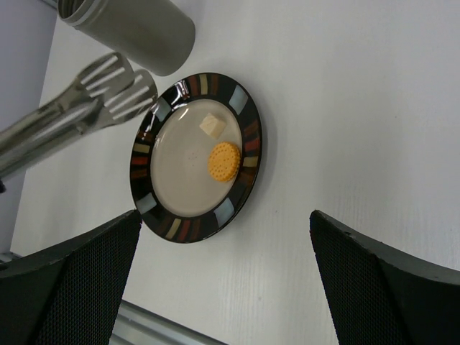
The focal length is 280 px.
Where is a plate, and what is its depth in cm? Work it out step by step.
Pixel: (184, 206)
Edge pixels: (170, 241), (221, 74)
Span in the image = sqrt((221 - 170)^2 + (241 - 74)^2) = 175 px
True span ≈ 21.9 cm
Depth = focal length * true span / span in the image = 280 * 21.9 / 175 = 35.0 cm
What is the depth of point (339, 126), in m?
0.284
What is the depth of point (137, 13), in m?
0.356
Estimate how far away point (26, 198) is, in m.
0.688
